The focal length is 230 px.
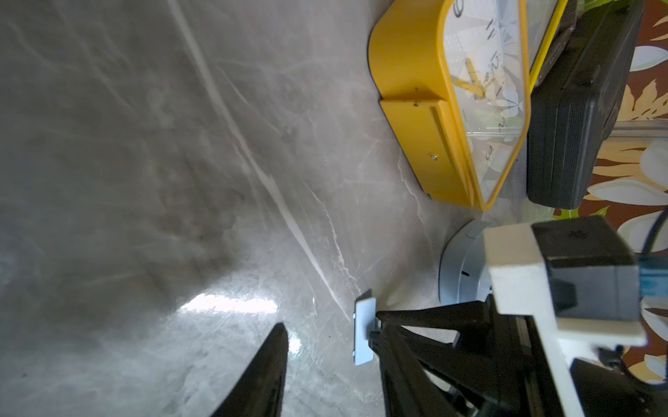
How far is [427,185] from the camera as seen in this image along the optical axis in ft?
0.599

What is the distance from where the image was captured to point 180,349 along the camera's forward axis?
10.4 centimetres

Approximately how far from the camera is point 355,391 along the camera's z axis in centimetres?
20.1

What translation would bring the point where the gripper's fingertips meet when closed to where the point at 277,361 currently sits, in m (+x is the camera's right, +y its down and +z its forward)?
(-0.019, -0.001, -0.015)

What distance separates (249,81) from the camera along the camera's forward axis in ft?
0.320

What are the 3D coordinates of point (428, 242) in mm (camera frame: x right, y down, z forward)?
(91, 32, 223)

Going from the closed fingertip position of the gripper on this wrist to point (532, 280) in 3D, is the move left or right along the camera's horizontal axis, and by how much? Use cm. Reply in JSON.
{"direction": "right", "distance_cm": 8.0}

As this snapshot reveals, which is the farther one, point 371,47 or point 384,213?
point 384,213

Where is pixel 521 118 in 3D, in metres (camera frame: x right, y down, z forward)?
(0.160, -0.070, 0.198)

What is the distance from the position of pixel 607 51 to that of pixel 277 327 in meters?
0.462

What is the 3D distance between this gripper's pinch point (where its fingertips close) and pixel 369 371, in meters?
0.147

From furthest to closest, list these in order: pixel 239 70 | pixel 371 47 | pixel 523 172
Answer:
pixel 523 172 > pixel 371 47 > pixel 239 70

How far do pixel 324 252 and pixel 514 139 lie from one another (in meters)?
0.189

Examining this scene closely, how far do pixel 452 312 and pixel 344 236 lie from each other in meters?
0.094

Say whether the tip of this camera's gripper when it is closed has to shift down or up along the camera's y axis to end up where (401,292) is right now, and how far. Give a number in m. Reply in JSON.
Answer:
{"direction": "down", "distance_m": 0.022}

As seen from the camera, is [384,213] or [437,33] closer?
[437,33]

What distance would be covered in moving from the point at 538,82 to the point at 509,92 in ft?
0.571

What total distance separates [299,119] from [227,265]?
0.073 meters

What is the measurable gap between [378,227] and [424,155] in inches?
2.22

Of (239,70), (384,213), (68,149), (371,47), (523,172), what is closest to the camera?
(68,149)

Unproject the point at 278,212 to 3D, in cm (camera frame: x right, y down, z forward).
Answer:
(-2.7, 0.3, 11.9)

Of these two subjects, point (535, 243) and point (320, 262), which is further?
point (320, 262)

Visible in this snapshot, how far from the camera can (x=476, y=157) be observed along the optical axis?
0.180 meters

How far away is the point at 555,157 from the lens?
1.062 ft

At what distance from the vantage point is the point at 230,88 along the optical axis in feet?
0.307

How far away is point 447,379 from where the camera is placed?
13.9cm

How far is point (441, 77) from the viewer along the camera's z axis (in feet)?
0.359
